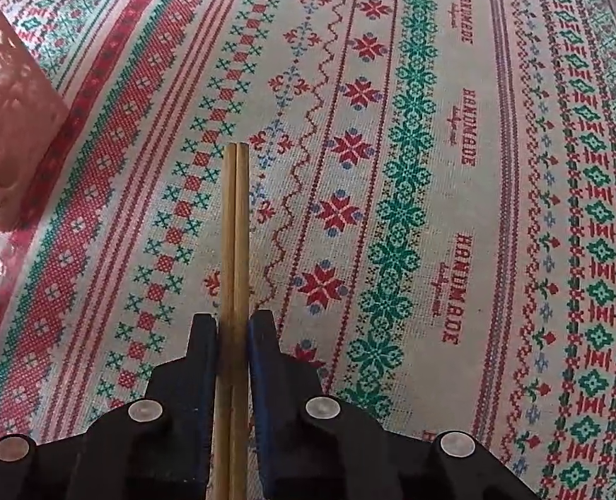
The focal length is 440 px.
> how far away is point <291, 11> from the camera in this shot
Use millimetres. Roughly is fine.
About 192 mm.
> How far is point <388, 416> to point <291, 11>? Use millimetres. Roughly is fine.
About 184 mm.
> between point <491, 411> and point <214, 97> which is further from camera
Point <214, 97>.
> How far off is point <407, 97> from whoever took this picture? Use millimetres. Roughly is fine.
About 177 mm.
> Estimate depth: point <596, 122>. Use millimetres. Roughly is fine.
About 175 mm.
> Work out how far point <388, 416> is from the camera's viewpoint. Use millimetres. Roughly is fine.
About 137 mm.
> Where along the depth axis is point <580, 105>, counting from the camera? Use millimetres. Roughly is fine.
About 180 mm.
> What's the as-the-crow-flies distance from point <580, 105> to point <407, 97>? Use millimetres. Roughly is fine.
About 96 mm.
